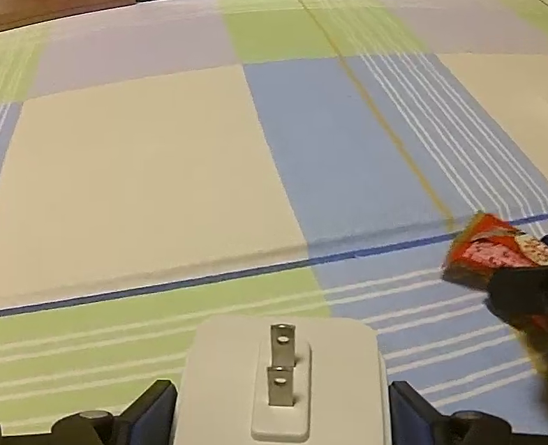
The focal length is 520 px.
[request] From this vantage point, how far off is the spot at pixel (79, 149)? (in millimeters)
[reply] About 268 millimeters
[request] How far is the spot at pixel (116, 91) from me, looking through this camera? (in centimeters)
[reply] About 31 centimeters
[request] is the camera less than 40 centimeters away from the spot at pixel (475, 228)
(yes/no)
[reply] Yes
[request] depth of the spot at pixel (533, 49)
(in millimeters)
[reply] About 395 millimeters
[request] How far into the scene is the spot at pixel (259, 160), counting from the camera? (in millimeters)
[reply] About 263 millimeters
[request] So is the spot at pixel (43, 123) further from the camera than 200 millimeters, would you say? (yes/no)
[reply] Yes
